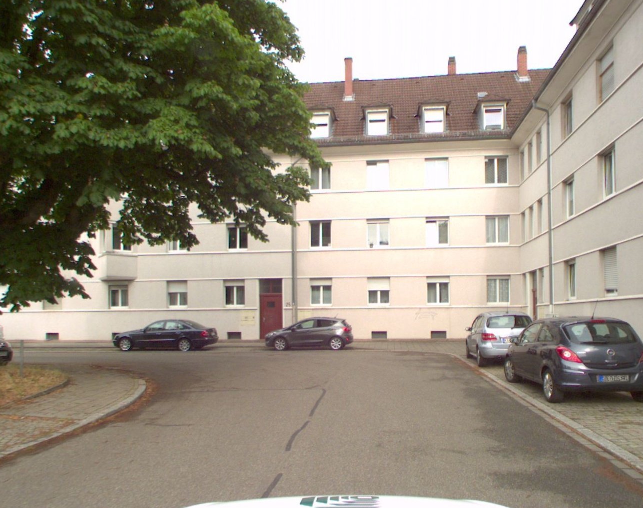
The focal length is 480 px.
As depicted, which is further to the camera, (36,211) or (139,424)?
(36,211)

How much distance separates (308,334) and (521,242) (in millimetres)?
11732

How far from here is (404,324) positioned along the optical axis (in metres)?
24.6

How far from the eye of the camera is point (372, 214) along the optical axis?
25563 mm

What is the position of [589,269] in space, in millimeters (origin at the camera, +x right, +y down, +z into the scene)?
(8893, 512, 15870)

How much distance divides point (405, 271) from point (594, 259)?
10476 millimetres

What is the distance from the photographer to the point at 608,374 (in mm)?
7532

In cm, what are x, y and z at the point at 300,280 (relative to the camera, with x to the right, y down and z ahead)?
(-111, 145, 2565)

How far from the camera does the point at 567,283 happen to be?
18.1 m

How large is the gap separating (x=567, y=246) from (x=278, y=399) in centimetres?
1398

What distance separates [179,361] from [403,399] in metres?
10.6

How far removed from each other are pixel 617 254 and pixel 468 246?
10.7 metres

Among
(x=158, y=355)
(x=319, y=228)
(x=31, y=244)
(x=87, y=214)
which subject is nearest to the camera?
(x=31, y=244)

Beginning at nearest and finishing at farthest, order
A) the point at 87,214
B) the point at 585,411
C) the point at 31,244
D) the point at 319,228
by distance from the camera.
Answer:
the point at 585,411 < the point at 31,244 < the point at 87,214 < the point at 319,228

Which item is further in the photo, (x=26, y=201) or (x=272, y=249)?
(x=272, y=249)

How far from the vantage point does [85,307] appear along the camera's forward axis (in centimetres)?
2708

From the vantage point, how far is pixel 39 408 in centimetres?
783

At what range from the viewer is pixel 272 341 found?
842 inches

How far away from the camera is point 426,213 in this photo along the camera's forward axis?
2518 centimetres

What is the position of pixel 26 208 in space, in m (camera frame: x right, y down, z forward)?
(-6.73, -0.98, 11.44)

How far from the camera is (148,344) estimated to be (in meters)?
22.1

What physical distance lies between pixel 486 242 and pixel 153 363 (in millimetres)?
17107

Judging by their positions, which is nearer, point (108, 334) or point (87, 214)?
point (87, 214)
